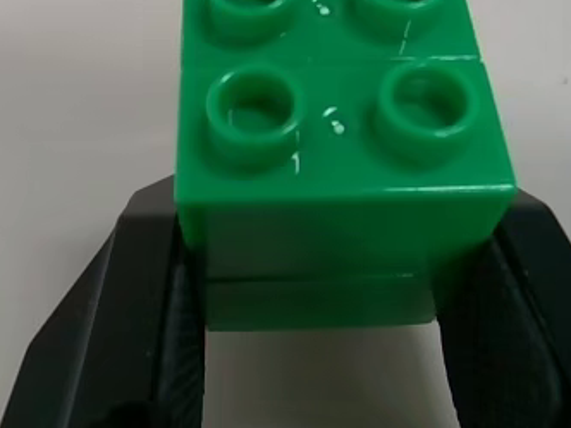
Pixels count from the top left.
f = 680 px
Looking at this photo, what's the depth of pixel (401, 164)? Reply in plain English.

Maybe 2.7 in.

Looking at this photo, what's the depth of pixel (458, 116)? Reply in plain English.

Maybe 2.8 in.

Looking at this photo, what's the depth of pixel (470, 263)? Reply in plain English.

Maybe 3.1 in.

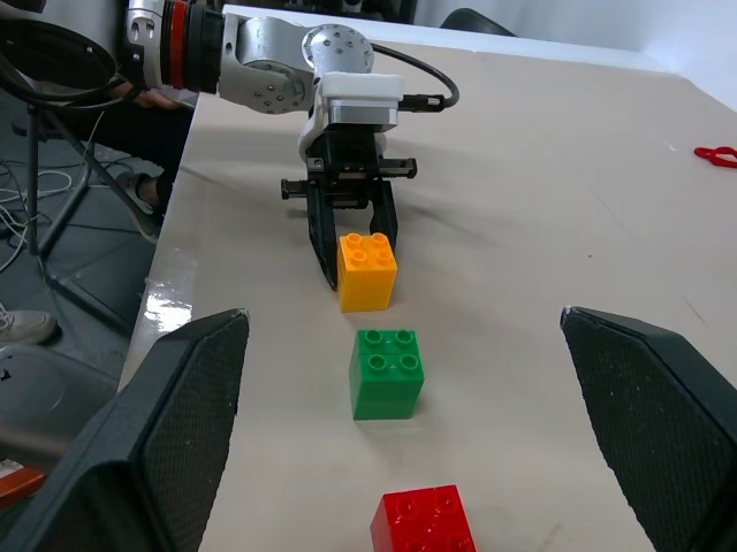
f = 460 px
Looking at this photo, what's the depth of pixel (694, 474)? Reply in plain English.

Maybe 2.5 in.

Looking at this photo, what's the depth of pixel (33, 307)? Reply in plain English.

Maybe 46.9 in.

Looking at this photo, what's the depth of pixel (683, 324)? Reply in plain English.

Maybe 12.6 in.

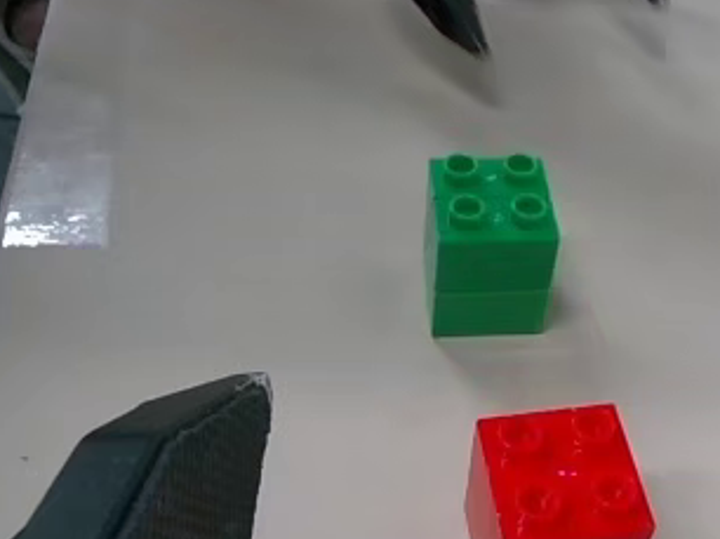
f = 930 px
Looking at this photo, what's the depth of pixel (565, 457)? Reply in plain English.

Maybe 7.1 in.

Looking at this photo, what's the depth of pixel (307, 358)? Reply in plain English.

Maybe 9.5 in.

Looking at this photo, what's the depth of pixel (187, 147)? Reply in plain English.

Maybe 11.8 in.

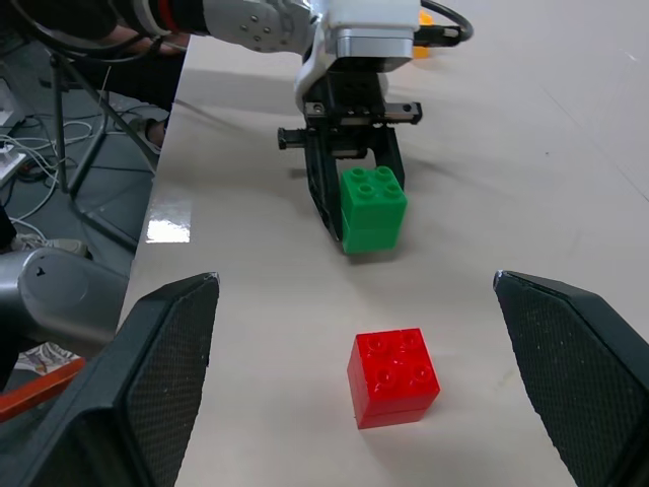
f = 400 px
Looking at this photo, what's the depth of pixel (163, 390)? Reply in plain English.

Maybe 2.6 in.

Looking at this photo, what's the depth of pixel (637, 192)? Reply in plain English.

Maybe 12.5 in.

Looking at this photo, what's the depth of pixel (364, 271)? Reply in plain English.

Maybe 9.7 in.

